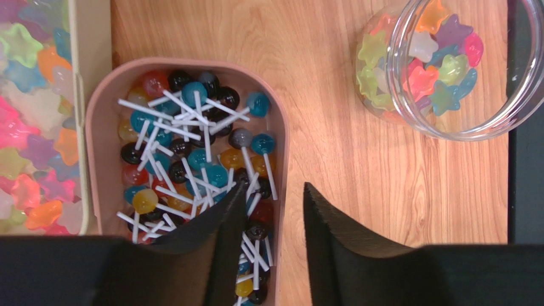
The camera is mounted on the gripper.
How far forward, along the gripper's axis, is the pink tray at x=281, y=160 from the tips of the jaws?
2.3 cm

